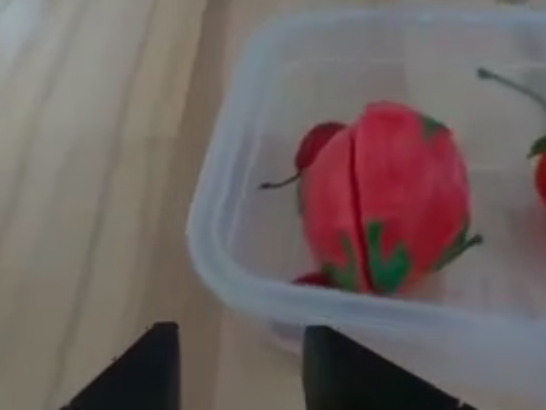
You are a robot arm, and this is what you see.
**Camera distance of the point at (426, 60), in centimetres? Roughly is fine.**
29

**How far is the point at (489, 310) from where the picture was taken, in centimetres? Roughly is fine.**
20

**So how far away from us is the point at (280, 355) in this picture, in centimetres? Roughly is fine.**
19

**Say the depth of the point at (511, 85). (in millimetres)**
273

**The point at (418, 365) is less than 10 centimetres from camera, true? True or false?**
False.

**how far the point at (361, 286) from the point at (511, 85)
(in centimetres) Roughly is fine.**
14

